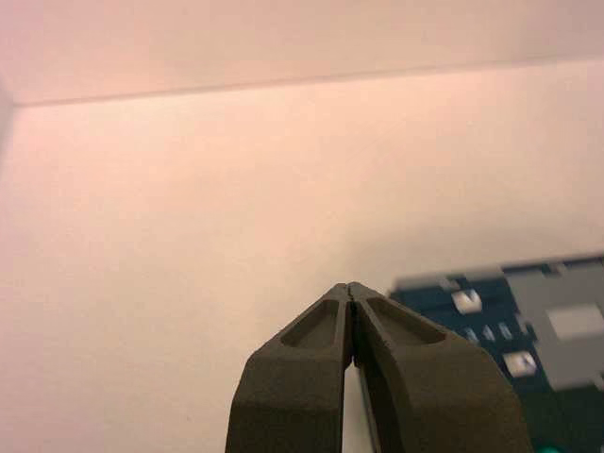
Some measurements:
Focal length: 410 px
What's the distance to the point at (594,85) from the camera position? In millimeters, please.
627

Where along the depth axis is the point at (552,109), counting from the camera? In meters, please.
0.594

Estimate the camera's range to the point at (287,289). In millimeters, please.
439

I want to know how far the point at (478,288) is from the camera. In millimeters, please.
350

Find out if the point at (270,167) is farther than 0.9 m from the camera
nope

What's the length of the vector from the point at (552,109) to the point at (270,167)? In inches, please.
17.1

